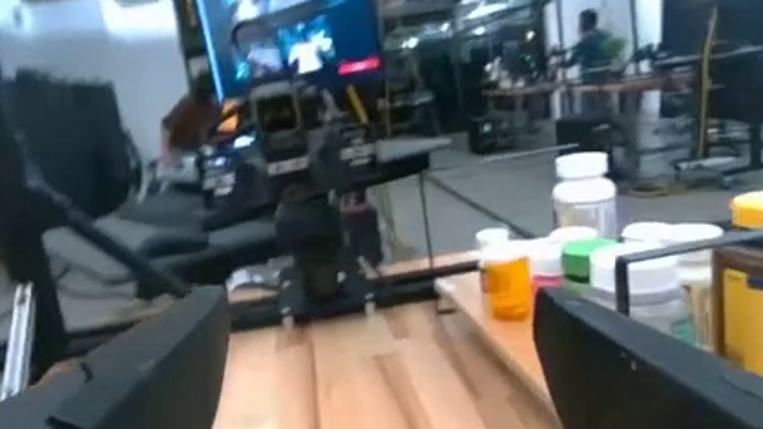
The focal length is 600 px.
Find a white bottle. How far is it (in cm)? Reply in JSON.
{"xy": [583, 192], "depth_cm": 63.0}
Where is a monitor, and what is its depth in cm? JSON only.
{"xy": [287, 8], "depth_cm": 127.1}
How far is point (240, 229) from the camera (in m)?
1.07
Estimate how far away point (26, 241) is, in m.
0.73
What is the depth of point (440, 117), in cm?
545.7
